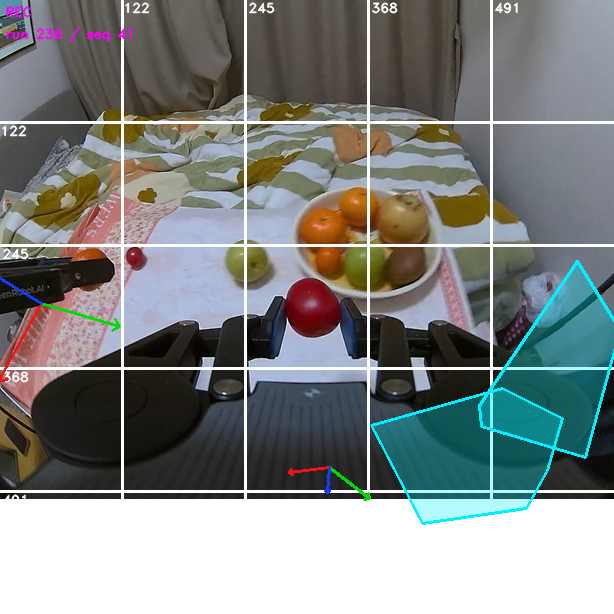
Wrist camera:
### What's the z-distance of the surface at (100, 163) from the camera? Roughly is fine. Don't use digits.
ninety-four centimetres

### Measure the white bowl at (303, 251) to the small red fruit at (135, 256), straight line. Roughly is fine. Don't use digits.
twenty-six centimetres

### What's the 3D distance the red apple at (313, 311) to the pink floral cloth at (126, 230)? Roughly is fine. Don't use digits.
forty-seven centimetres

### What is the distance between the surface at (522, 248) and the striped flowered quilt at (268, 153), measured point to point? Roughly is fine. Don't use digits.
eighty-one centimetres

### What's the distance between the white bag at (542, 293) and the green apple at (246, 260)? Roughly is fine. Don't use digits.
seventy-seven centimetres

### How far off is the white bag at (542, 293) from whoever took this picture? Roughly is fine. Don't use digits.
fifty-eight centimetres

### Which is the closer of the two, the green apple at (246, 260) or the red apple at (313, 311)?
the red apple

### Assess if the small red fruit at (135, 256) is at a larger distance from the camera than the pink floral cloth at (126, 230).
nope

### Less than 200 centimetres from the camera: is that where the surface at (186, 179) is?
yep

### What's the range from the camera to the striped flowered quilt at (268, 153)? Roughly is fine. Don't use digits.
ninety-five centimetres

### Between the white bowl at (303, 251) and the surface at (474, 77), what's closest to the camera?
the white bowl at (303, 251)

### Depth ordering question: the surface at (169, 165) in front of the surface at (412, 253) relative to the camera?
nope

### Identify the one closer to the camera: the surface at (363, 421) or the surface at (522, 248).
the surface at (363, 421)

